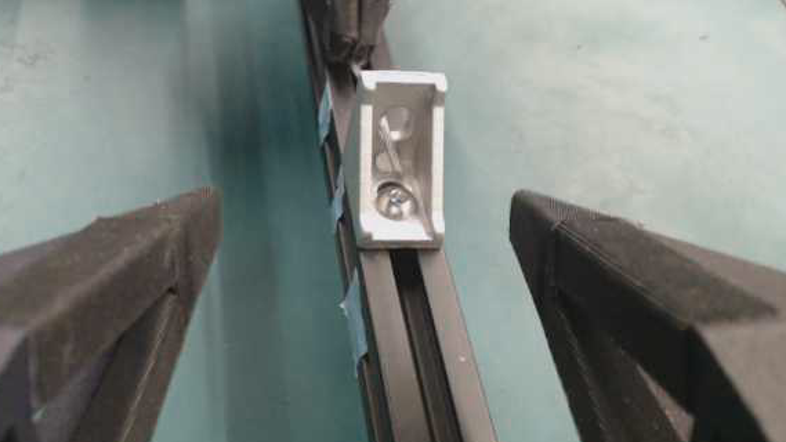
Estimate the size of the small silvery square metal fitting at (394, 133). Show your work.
True size ~ 3.8 cm
Opposite edges: (393, 248), (396, 71)
Size in pixels = sqrt((396 - 393)**2 + (248 - 71)**2) = 177 px
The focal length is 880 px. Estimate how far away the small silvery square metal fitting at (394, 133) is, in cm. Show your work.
Distance from the camera = focal length * true size / size in pixels = 880 * 3.8 / 177 = 18.9 cm
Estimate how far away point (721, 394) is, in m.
0.092
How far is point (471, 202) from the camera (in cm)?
25.5
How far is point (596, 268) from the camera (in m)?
0.127
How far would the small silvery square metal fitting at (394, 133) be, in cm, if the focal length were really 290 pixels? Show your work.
Distance from the camera = focal length * true size / size in pixels = 290 * 3.8 / 177 = 6.2 cm
